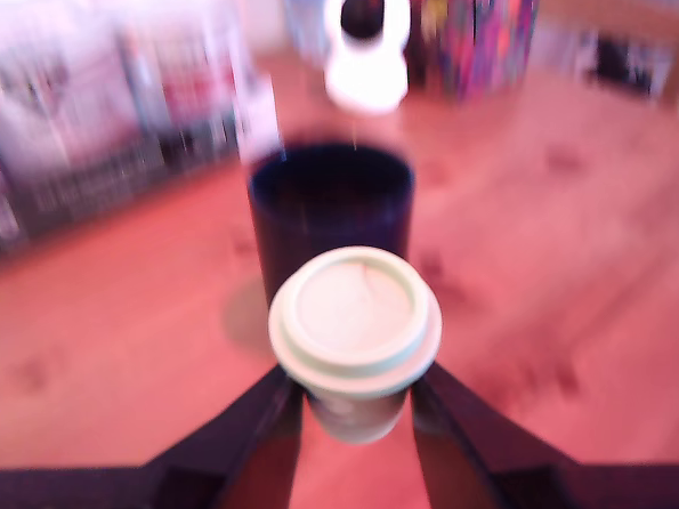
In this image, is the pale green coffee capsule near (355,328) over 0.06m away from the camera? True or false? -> True.
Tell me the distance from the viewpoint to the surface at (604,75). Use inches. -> 42.8
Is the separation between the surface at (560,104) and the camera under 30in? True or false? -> True.
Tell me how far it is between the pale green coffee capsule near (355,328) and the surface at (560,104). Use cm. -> 48.6
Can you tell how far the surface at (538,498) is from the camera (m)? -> 0.062
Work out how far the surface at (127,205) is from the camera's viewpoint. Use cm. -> 38.2
